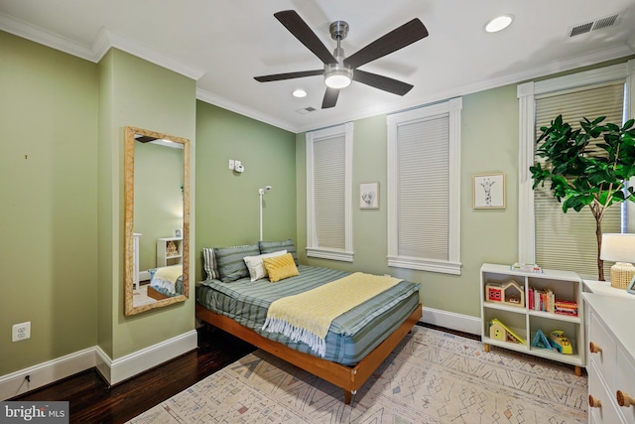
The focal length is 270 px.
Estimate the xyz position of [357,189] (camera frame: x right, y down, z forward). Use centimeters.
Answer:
(59, -33, 395)

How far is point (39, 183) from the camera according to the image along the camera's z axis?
2.18 metres

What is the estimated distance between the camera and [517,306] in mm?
2602

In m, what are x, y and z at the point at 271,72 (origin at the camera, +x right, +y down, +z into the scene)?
(-0.47, -1.43, 2.77)

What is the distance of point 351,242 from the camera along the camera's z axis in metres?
4.00

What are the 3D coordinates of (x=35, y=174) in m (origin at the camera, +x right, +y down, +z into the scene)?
(-2.27, -0.30, 2.17)

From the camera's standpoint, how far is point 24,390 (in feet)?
6.88

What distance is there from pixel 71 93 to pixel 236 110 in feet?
5.55

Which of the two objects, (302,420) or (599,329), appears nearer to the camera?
(599,329)

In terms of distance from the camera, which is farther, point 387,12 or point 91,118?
point 91,118

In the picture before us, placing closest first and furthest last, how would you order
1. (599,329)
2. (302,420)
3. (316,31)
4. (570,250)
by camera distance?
(599,329) → (302,420) → (316,31) → (570,250)

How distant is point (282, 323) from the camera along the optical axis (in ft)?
7.45

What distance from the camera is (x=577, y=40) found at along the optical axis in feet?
7.47

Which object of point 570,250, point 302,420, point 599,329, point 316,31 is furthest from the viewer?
point 570,250

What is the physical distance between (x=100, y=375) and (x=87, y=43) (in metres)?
2.85

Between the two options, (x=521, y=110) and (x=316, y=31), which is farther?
(x=521, y=110)

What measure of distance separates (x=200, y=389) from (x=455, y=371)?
2.16 metres

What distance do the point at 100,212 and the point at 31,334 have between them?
1.06 m

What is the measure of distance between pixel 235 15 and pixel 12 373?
3.20 metres

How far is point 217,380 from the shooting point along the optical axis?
228 centimetres

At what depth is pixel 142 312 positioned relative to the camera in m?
2.39

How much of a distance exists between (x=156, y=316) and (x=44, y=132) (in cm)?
180

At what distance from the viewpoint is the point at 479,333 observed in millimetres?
3031
